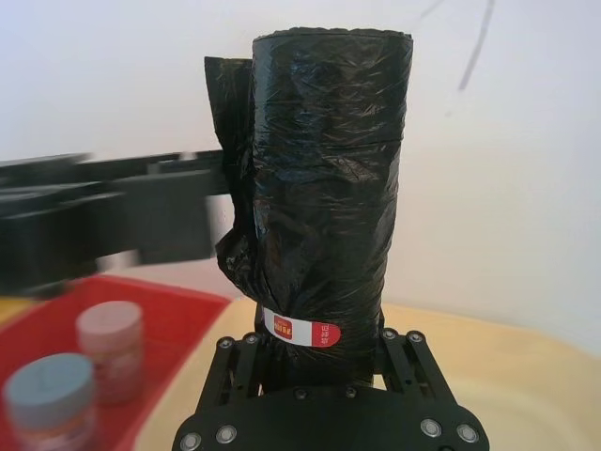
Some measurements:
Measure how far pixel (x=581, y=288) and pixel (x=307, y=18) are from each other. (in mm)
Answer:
About 422 mm
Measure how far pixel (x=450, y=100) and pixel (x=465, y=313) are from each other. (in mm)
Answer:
About 246 mm
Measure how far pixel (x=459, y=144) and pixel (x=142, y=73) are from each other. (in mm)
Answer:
About 374 mm
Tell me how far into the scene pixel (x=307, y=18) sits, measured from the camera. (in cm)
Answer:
About 38.7 cm
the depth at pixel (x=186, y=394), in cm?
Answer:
About 26.8 cm
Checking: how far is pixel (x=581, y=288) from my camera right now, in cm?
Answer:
About 41.0 cm
